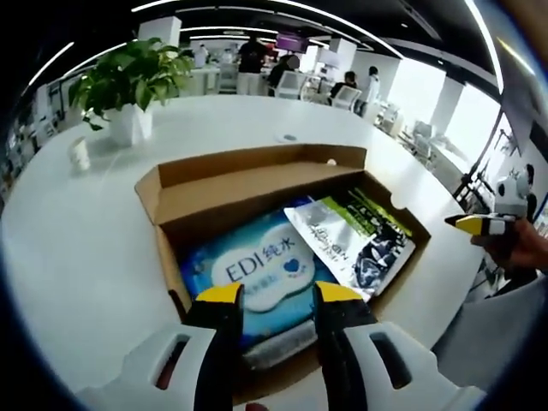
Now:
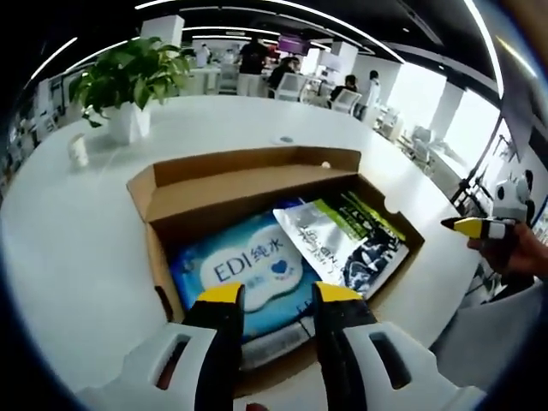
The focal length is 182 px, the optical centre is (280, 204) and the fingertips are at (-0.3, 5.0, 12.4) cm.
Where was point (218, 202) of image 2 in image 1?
[229, 202]
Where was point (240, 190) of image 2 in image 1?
[247, 189]
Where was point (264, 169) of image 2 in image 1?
[269, 168]
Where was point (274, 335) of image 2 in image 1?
[288, 333]
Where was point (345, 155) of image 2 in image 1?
[351, 152]
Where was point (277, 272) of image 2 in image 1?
[290, 271]
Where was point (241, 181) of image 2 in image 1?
[248, 181]
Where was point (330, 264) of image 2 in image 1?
[342, 261]
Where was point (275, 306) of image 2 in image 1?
[289, 305]
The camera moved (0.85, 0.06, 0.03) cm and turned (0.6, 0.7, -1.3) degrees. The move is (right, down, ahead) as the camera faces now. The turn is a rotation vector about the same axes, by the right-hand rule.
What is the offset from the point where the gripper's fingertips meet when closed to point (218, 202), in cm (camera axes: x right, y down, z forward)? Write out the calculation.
Match in image 1: (229, 202)
Lens distortion: small
Without the rotation = (229, 202) rotated by (-0.6, -0.7, 1.3) degrees = (227, 203)
Disparity in x = 227 - 218 = 9 px, too small to triangulate
Depth by eye ≈ 16.7 cm
Right of the camera ≈ -5.9 cm
Down from the camera ≈ -0.2 cm
From the fingertips = (right, down, depth) - fingertips = (-5.9, -0.2, 16.7) - (-0.3, 5.0, 12.4) = (-5.6, -5.2, 4.3) cm
Is that point where the fingertips would close? no
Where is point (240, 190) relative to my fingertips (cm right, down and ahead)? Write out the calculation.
Match in image 1: (247, 189)
Lens distortion: small
Without the rotation = (247, 189) rotated by (-0.6, -0.7, 1.3) degrees = (245, 190)
Disparity in x = 245 - 240 = 5 px, too small to triangulate
Depth by eye ≈ 19.7 cm
Right of the camera = (x - centre x) * depth / focal length = (240 - 280) * 19.7 / 182 = -4.3 cm
Down from the camera = (y - centre y) * depth / focal length = (190 - 204) * 19.7 / 182 = -1.5 cm
From the fingertips = (right, down, depth) - fingertips = (-4.3, -1.5, 19.7) - (-0.3, 5.0, 12.4) = (-4.0, -6.5, 7.3) cm
Is that point where the fingertips would close? no
